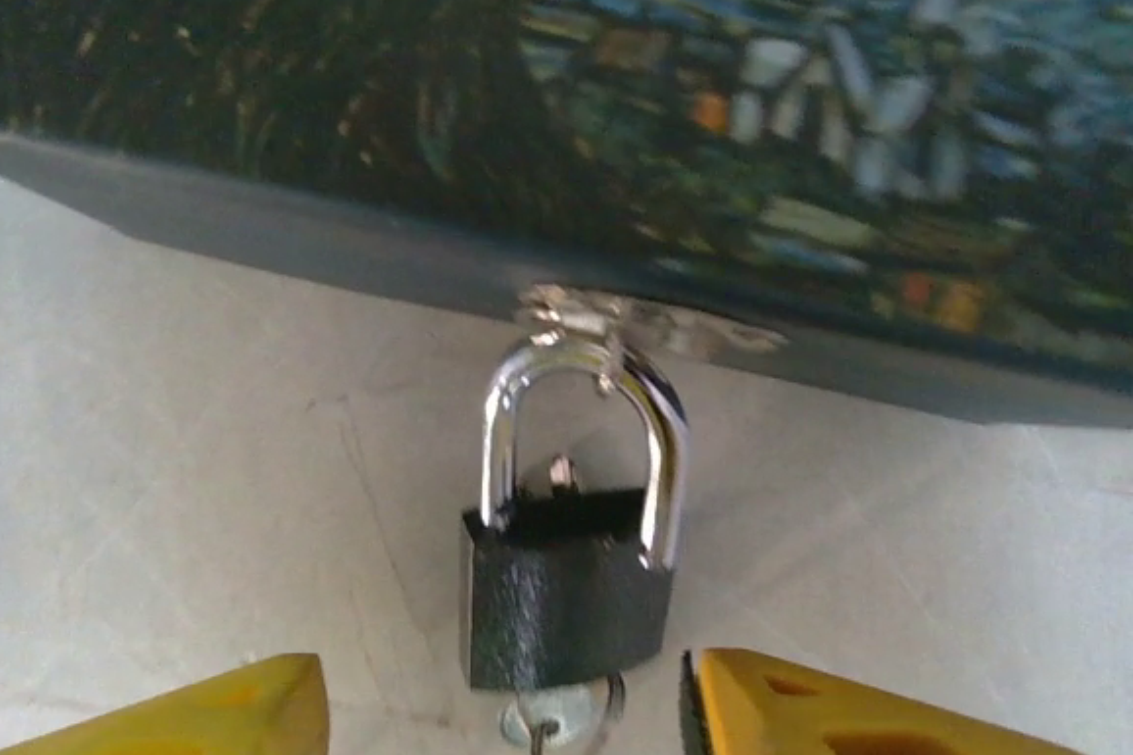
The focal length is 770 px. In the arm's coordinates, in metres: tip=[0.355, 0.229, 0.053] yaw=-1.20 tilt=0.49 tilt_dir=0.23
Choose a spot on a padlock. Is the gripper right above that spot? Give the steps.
Padlock: at (569, 608)
Spot straight below the gripper: (500, 655)
Error right in the image: about 0.010 m
Error up in the image: about 0.007 m
Image right, in the arm's axes = (cos(yaw), sin(yaw)) = (cos(-1.20), sin(-1.20)) = (0.362, -0.932)
Image up, in the arm's axes = (-sin(yaw), cos(yaw)) = (0.932, 0.362)
Move = error right * image right + error up * image up = 0.010 * (0.362, -0.932) + 0.007 * (0.932, 0.362) = (0.010, -0.007) m
Goal = tip + move = (0.355, 0.229) + (0.010, -0.007) = (0.365, 0.222) m
Distance to move = sqrt(0.010^2 + (-0.007)^2) = 0.012 m
Lined up (within 0.02 m)? 0.012 < 0.02, so yes
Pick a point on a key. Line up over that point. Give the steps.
Key: at (565, 726)
Spot straight below the gripper: (500, 655)
Error right in the image: about 0.012 m
Error up in the image: about -0.018 m
Image right, in the arm's axes = (cos(yaw), sin(yaw)) = (cos(-1.20), sin(-1.20)) = (0.362, -0.932)
Image up, in the arm's axes = (-sin(yaw), cos(yaw)) = (0.932, 0.362)
Move = error right * image right + error up * image up = 0.012 * (0.362, -0.932) + (-0.018) * (0.932, 0.362) = (-0.012, -0.018) m
Goal = tip + move = (0.355, 0.229) + (-0.012, -0.018) = (0.343, 0.211) m
Distance to move = sqrt((-0.012)^2 + (-0.018)^2) = 0.022 m
Lined up already (within 0.02 m)? 0.022 >= 0.02, so no
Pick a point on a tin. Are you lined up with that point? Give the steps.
Tin: at (467, 89)
Spot straight below the gripper: (500, 655)
Error right in the image: about -0.005 m
Error up in the image: about 0.057 m
Image right, in the arm's axes = (cos(yaw), sin(yaw)) = (cos(-1.20), sin(-1.20)) = (0.362, -0.932)
Image up, in the arm's axes = (-sin(yaw), cos(yaw)) = (0.932, 0.362)
Move = error right * image right + error up * image up = -0.005 * (0.362, -0.932) + 0.057 * (0.932, 0.362) = (0.051, 0.025) m
Goal = tip + move = (0.355, 0.229) + (0.051, 0.025) = (0.406, 0.254) m
Distance to move = sqrt(0.051^2 + 0.025^2) = 0.057 m
Lined up (within 0.02 m)? 0.057 >= 0.02, so no
